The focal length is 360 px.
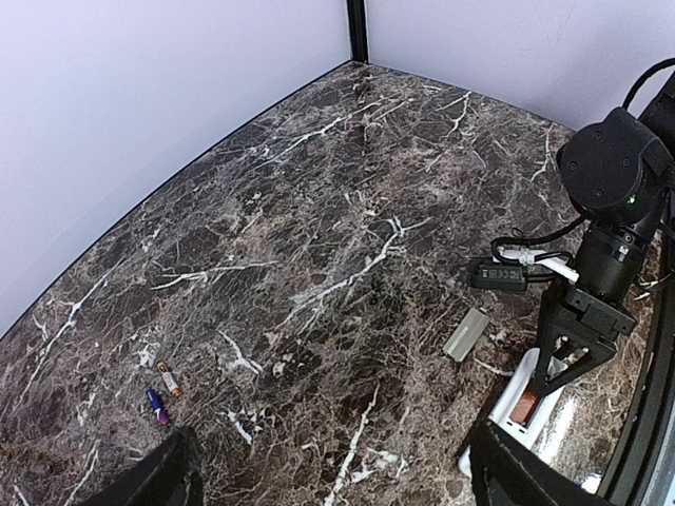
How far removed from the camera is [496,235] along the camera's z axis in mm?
409

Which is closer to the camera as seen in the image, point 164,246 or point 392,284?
point 392,284

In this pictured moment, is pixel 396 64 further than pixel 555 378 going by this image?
Yes

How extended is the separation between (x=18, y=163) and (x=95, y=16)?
236 millimetres

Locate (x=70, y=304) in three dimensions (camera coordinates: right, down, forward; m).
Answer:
(-0.372, 0.071, 0.426)

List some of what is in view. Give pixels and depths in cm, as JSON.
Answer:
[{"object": "batteries", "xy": [158, 401], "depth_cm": 32.4}]

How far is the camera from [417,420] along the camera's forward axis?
0.295m

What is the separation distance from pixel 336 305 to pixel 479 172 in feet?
0.941

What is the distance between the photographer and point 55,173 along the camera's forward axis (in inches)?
16.75

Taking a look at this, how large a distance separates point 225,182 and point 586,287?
1.599ft

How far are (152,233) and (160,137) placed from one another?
0.591 feet

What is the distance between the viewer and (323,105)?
64.0cm

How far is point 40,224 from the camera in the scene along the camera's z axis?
436mm

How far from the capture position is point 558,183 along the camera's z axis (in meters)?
0.449

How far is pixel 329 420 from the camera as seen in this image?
307 mm

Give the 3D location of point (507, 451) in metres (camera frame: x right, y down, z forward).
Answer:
(0.043, 0.047, 0.070)

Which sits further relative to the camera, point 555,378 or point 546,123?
point 546,123

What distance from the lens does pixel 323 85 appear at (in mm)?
692
